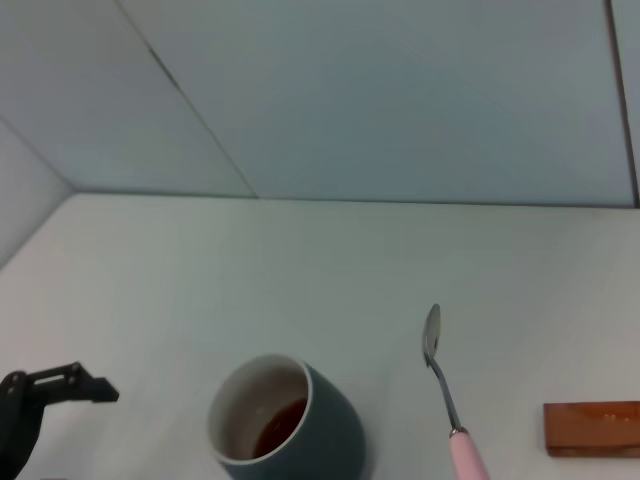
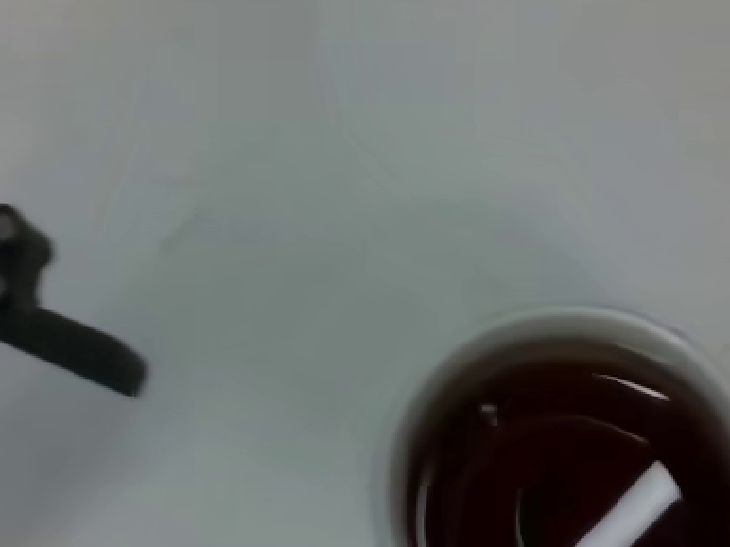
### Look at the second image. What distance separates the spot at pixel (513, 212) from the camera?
334 millimetres

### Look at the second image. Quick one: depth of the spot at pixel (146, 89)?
365 millimetres

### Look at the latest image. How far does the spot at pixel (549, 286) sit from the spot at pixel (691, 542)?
83 millimetres

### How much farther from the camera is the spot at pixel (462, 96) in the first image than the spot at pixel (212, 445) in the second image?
129 millimetres

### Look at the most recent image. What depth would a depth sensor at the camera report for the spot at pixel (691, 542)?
275 millimetres

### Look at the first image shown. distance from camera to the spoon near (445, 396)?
429 millimetres

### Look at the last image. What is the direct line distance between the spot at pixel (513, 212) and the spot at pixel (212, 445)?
110 millimetres

